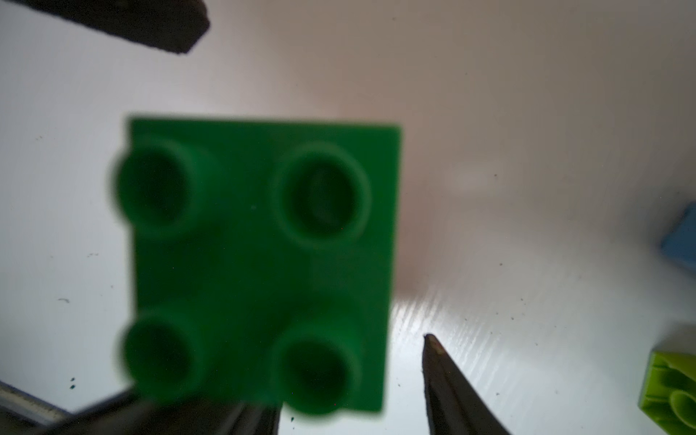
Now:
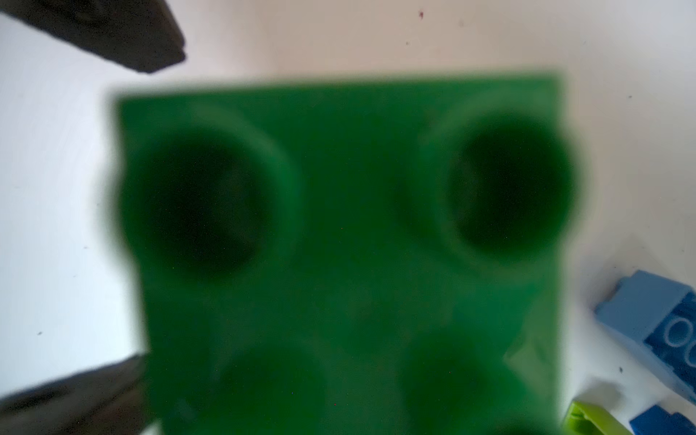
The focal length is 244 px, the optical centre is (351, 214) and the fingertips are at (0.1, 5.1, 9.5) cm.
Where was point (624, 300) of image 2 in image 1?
[692, 226]
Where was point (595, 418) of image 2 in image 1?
[683, 366]
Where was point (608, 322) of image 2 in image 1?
[677, 254]
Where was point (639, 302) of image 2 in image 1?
out of view
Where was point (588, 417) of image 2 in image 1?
[674, 366]
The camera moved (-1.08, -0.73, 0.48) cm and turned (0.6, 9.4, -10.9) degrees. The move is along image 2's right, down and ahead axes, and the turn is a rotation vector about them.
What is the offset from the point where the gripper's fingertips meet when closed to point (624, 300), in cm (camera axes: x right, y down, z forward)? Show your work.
Match in image 1: (692, 226)
Lens distortion: small
Without the rotation = (692, 226) rotated by (-0.6, -9.4, 10.9) degrees = (589, 276)
Parallax in x = 589 - 624 = -35 px
Pixels from centre = 589 - 351 = 238 px
Depth = (focal length · move right - pixels from centre · move ahead) / parallax = (244 · (-1.08) - 238 · 0.48) / (-35) = (-263.52 - 114.24) / (-35) = -377.76 / (-35) = 10.8 cm
Right of the camera ≈ 12.1 cm
Down from the camera ≈ 3.6 cm
Offset = (right, down, depth) - fingertips = (12.1, 3.6, 10.8) - (0.1, 5.1, 9.5) = (12.0, -1.5, 1.3) cm
If I closed now, would that point be between the fingertips? no
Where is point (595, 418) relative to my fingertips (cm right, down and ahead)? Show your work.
Match in image 1: (683, 366)
Lens distortion: small
Without the rotation = (683, 366) rotated by (-0.6, -9.4, 10.9) degrees = (564, 391)
Parallax in x = 564 - 595 = -31 px
Pixels from centre = 564 - 351 = 213 px
Depth = (focal length · move right - pixels from centre · move ahead) / parallax = (244 · (-1.08) - 213 · 0.48) / (-31) = (-263.52 - 102.24) / (-31) = -365.76 / (-31) = 11.8 cm
Right of the camera ≈ 11.8 cm
Down from the camera ≈ 9.3 cm
Offset = (right, down, depth) - fingertips = (11.8, 9.3, 11.8) - (0.1, 5.1, 9.5) = (11.7, 4.2, 2.3) cm
If I closed now, would that point be between the fingertips? no
